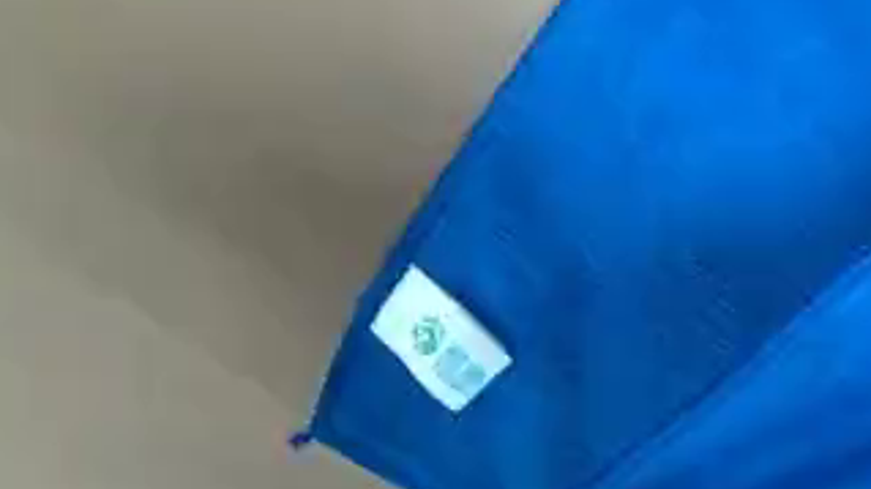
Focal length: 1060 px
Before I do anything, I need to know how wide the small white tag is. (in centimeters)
2.2cm, roughly.
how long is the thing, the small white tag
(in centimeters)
My estimate is 3.3cm.
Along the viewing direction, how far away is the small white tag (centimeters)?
The small white tag sits about 27.3cm away.
